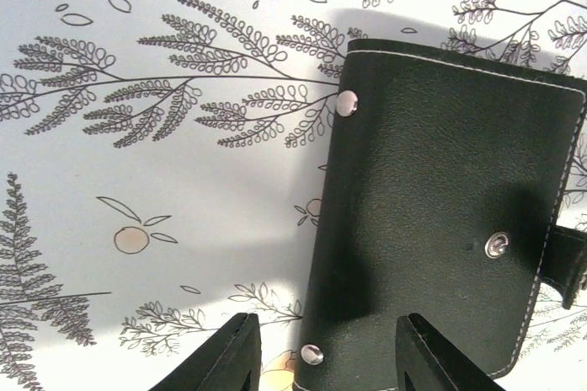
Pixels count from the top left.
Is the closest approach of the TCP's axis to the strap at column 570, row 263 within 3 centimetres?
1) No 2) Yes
1)
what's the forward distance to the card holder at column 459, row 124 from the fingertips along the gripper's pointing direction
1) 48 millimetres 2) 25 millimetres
2)
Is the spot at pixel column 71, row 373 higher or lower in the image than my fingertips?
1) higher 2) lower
2)
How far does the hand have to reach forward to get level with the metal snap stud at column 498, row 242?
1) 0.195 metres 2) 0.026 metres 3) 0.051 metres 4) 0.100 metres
2)
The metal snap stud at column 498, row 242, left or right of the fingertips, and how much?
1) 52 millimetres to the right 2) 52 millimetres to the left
1)
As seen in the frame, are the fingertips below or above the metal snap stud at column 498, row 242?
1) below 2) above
1)
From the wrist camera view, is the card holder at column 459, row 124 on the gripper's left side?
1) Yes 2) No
2)
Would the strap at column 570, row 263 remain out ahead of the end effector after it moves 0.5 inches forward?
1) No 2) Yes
2)
